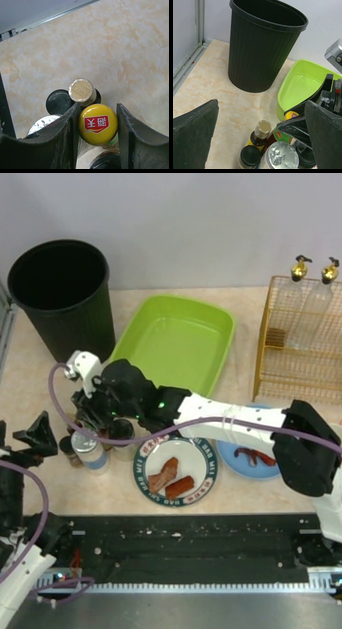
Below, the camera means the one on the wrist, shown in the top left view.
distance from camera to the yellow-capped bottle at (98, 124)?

Estimated at 117 millimetres.

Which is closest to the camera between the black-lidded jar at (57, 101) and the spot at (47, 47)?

That would be the black-lidded jar at (57, 101).

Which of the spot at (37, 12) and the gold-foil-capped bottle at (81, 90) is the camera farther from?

The spot at (37, 12) is the more distant one.

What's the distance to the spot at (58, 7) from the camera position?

475 millimetres from the camera.

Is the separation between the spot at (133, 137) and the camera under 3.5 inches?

yes

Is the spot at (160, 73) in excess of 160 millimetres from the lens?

yes

